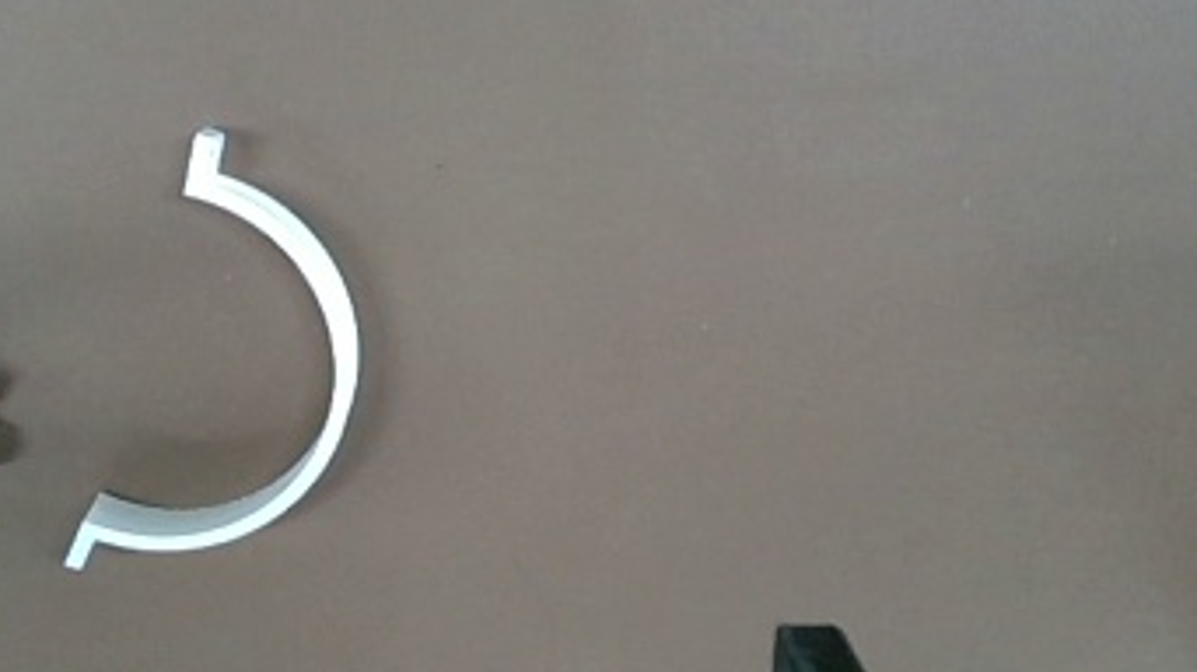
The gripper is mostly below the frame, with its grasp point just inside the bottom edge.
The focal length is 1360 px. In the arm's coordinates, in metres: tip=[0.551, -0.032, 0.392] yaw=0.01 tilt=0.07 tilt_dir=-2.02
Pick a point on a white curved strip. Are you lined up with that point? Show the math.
White curved strip: at (344, 355)
Spot straight below the gripper: (471, 157)
Gap right in the image ≈ -0.053 m
Gap up in the image ≈ -0.078 m
Image right, in the arm's axes = (cos(yaw), sin(yaw)) = (cos(0.01), sin(0.01)) = (1.000, 0.010)
Image up, in the arm's axes = (-sin(yaw), cos(yaw)) = (-0.010, 1.000)
Move = gap right × image right + gap up × image up = -0.053 × (1.000, 0.010) + (-0.078) × (-0.010, 1.000) = (-0.052, -0.079) m
Goal = tip + move = (0.551, -0.032) + (-0.052, -0.079) = (0.499, -0.111) m
Distance to move = √((-0.052)² + (-0.079)²) = 0.095 m
Lined up (within 0.02 m)? 0.095 ≥ 0.02, so no
